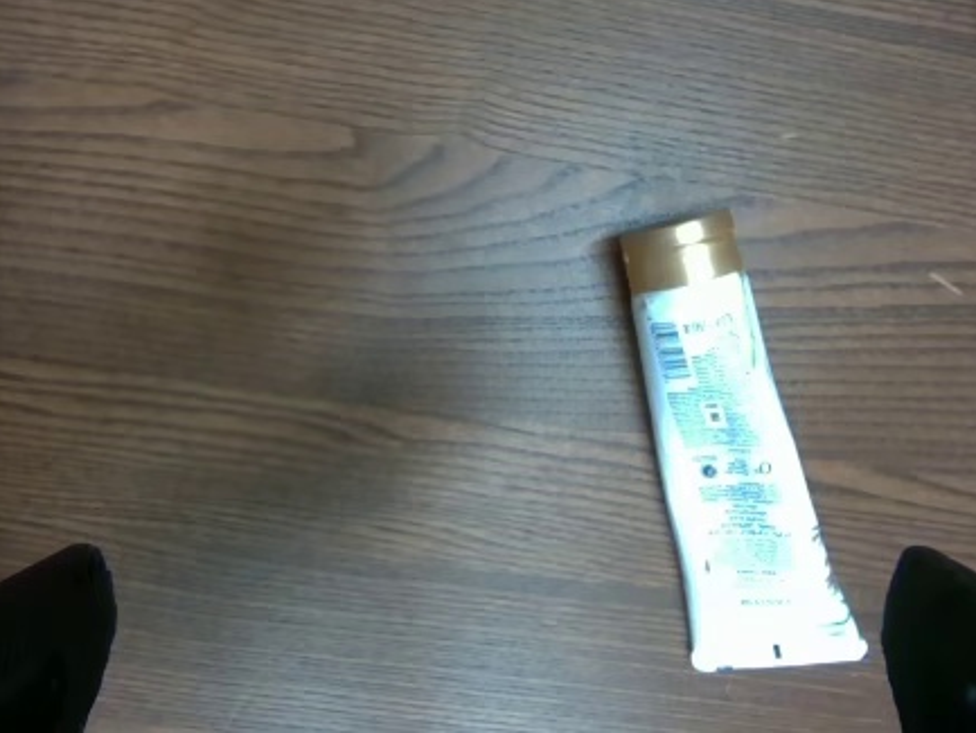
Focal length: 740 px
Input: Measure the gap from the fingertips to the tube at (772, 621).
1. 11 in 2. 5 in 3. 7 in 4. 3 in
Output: 1
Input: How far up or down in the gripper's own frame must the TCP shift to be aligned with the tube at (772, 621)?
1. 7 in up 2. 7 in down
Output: 2
